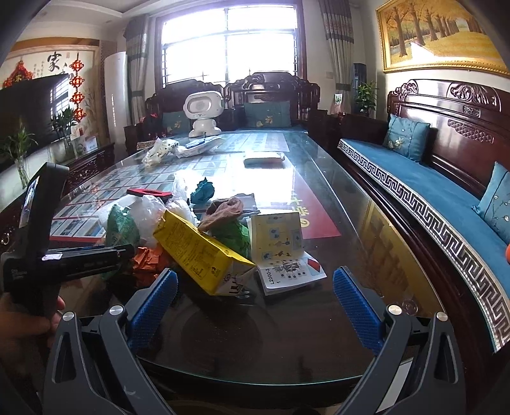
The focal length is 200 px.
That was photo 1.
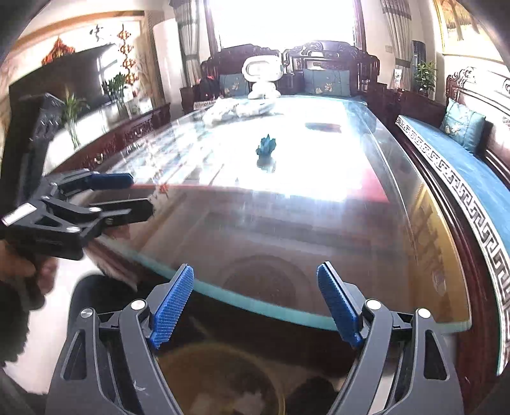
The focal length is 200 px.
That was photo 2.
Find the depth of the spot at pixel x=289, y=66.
1773 mm.

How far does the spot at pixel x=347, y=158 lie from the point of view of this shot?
362 mm.

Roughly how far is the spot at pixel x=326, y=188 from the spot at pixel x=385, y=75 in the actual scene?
2277 mm.

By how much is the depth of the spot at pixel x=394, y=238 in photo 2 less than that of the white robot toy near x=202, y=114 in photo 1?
867 mm.

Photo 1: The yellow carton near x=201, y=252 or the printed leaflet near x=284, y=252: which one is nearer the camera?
The yellow carton.

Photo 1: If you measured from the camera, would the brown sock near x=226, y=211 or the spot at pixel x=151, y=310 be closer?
The spot at pixel x=151, y=310.

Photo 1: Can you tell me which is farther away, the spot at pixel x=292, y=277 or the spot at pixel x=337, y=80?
The spot at pixel x=337, y=80.

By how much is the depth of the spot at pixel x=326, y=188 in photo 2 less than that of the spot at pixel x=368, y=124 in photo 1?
1066 mm.

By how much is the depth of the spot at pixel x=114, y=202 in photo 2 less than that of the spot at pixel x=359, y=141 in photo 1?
1282 mm.

